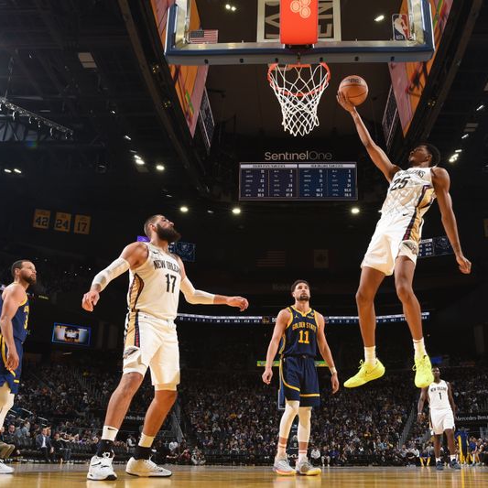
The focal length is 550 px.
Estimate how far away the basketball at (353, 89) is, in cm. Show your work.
Edges: (355, 75), (355, 106)
Actual size ≈ 29.2 cm
Size in pixels = 106 - 75 = 31 px
Depth = focal length × actual size / size in pixels = 550 × 29.2 / 31 = 518.1 cm
